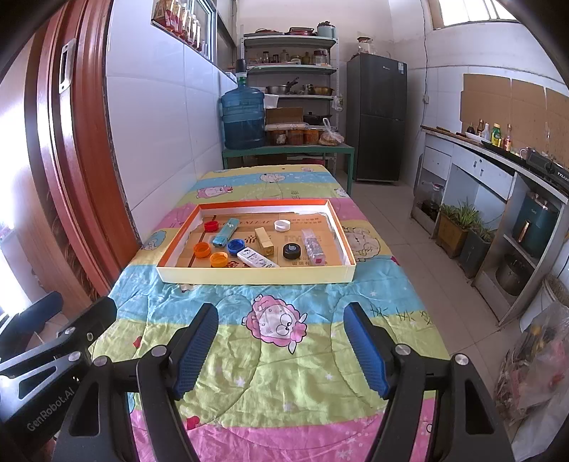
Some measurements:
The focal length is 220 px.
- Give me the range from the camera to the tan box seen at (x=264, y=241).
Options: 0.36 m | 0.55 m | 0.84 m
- 0.36 m
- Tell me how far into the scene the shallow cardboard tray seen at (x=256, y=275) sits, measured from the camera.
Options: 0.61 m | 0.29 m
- 0.29 m
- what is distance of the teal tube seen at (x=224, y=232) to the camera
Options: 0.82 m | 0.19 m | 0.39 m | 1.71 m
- 0.39 m
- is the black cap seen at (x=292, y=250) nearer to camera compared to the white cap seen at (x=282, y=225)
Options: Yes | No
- Yes
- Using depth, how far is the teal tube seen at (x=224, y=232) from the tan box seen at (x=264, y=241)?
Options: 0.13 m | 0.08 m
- 0.08 m
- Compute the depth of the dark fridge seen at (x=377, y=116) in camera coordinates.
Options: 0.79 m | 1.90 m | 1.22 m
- 1.90 m
